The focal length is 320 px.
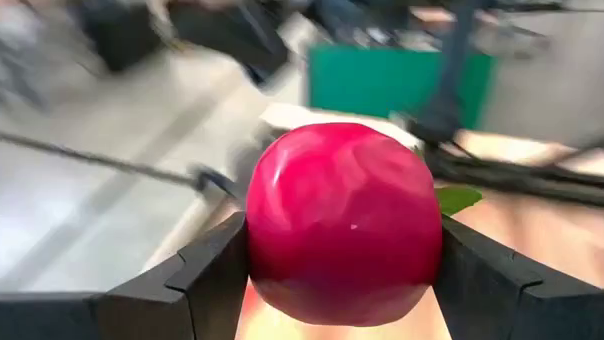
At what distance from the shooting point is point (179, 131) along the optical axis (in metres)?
2.507

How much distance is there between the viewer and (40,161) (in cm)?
234.1

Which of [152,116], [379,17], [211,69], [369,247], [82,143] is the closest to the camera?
[369,247]

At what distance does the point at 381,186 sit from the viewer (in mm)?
86

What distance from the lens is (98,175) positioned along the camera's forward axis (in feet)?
7.127

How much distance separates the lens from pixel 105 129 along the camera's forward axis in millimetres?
2610

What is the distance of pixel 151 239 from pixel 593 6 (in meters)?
4.637

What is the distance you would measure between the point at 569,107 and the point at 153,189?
2861 mm

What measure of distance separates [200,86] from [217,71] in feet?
1.041

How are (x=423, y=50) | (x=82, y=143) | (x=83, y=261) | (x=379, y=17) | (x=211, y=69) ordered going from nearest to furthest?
(x=379, y=17) → (x=423, y=50) → (x=83, y=261) → (x=82, y=143) → (x=211, y=69)

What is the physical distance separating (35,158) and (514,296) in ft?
10.025

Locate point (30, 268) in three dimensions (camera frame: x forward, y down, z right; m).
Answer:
(1.641, 0.499, -1.372)

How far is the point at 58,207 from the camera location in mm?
1966

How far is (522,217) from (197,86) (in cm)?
298.8

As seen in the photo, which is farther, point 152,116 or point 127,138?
point 152,116

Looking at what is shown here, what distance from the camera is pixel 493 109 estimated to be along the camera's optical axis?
226.4 centimetres

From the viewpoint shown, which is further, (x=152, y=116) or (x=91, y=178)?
(x=152, y=116)

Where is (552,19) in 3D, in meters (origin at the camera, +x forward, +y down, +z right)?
(3.157, -1.498, 2.496)

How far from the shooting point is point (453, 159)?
2.114ft

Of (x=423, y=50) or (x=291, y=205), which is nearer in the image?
(x=291, y=205)

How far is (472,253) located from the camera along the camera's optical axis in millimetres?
74

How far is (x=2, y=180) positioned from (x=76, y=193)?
62.9 cm

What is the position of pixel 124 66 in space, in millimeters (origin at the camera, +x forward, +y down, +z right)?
(3229, -1025, -1759)
